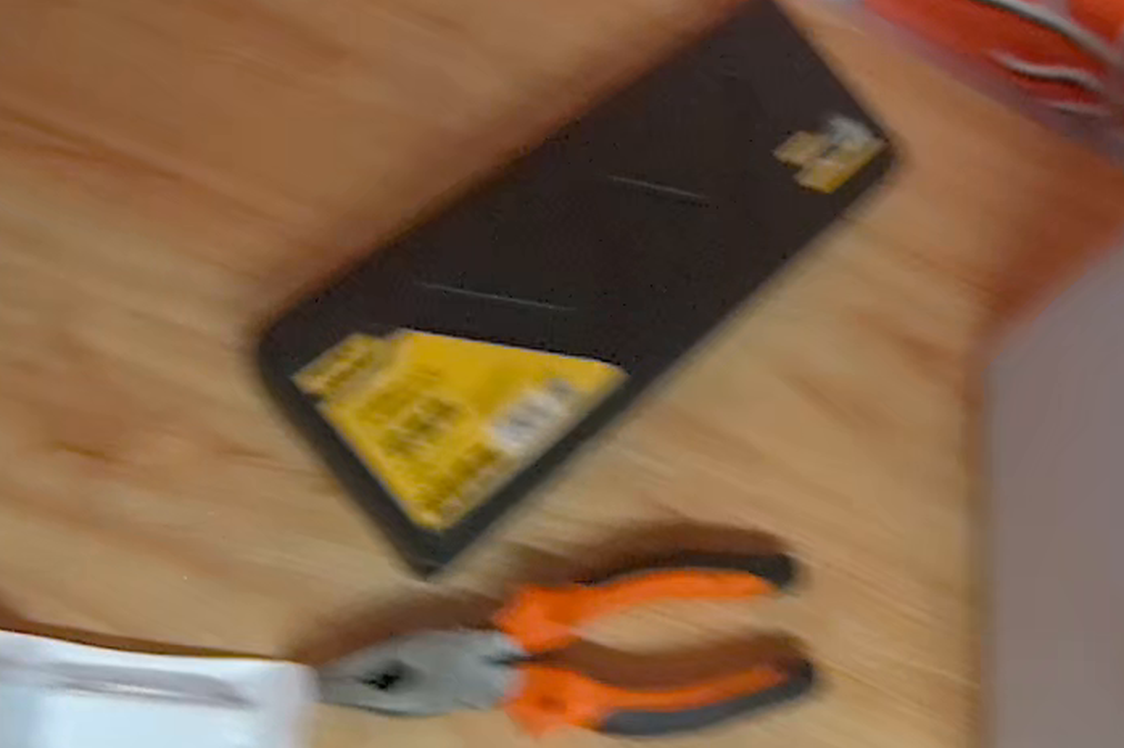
Between the pliers @ [466, 669] and the black case @ [627, 234], how far is it? Answer: 0.151m
Not the length, the width: how wide is the black case? Answer: 0.087m
Of the pliers and the black case, which is a longer way from the camera? Answer: the black case
